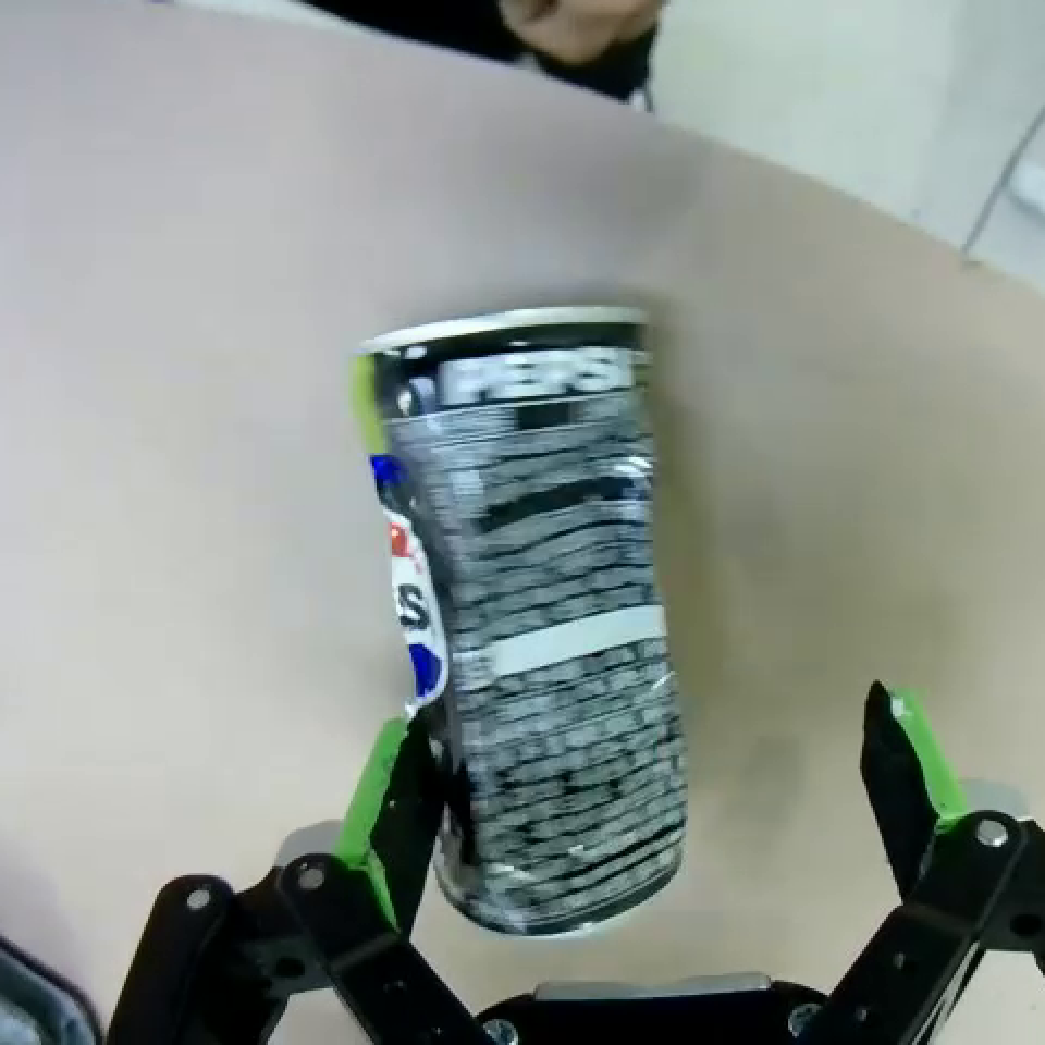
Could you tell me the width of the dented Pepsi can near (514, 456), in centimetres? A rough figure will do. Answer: About 4 centimetres, judging by the image.
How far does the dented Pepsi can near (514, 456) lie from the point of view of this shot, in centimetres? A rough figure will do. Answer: 12 centimetres or so.
